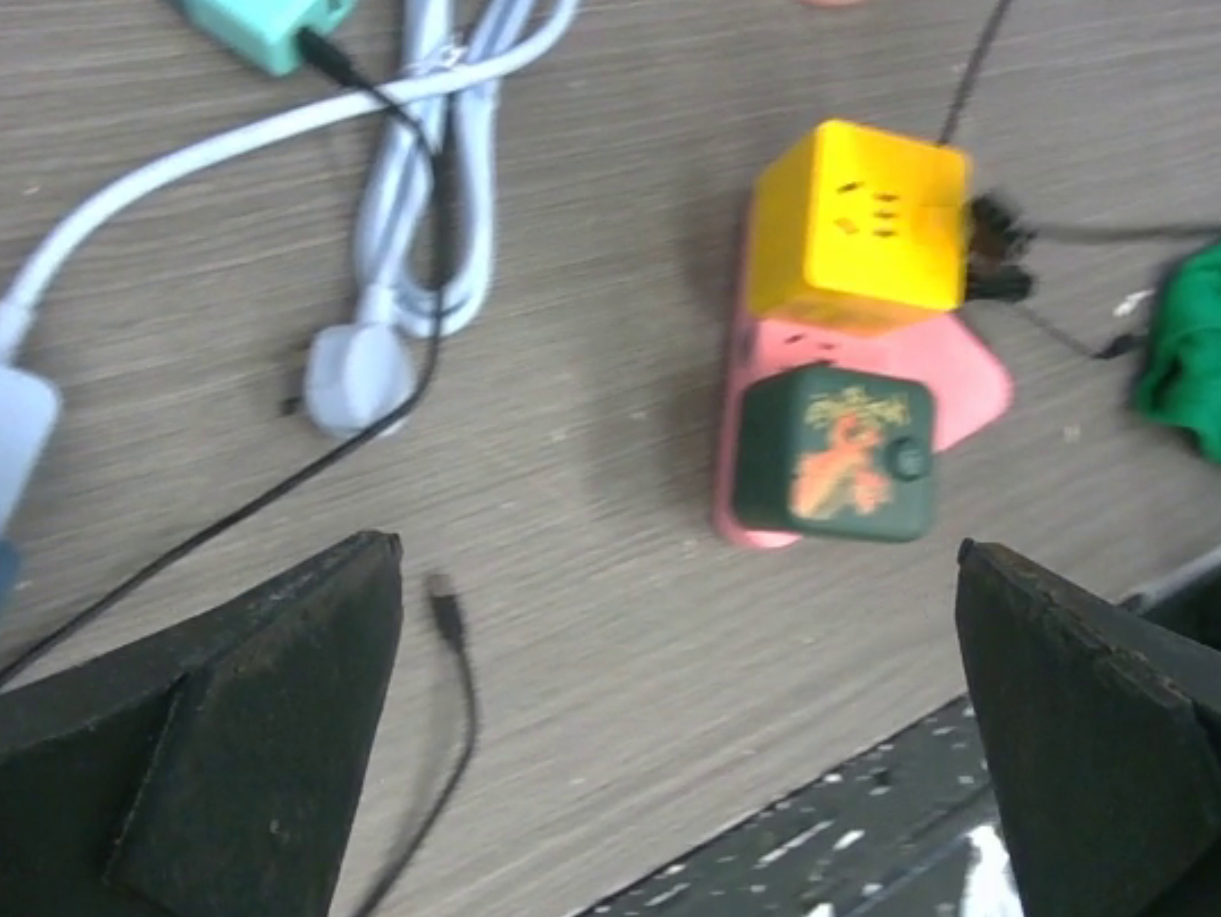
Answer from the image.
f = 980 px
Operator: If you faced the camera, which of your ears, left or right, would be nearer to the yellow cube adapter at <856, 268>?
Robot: left
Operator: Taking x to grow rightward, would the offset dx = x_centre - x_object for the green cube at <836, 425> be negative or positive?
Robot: negative
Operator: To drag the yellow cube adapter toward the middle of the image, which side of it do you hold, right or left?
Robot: left
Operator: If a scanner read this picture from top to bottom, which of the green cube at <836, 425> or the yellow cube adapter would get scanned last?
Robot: the green cube
